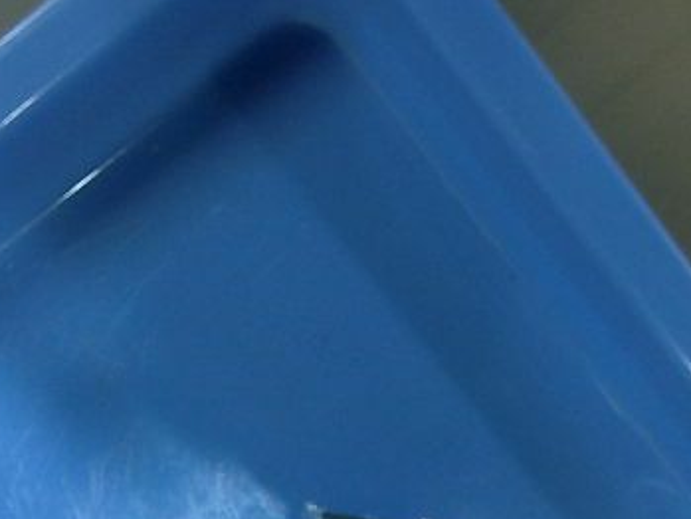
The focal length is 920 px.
Say the depth of pixel (230, 476). Report lengths in mm. Answer in JSON.

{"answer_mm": 222}

Say the depth of pixel (230, 149). Report lengths in mm. Answer in JSON.

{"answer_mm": 220}

Say the depth of pixel (99, 508). Report lengths in mm. Answer in JSON.

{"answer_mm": 219}

Say the depth of pixel (373, 256). Report lengths in mm. Answer in JSON.

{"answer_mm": 224}

Say the depth of pixel (191, 377). Report lengths in mm. Answer in JSON.

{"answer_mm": 220}

Say the depth of pixel (539, 34). Report lengths in mm. Answer in JSON.

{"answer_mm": 234}

what is distance between pixel (373, 256) and pixel (99, 508)
Report lengths in mm. Answer in JSON.

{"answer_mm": 90}

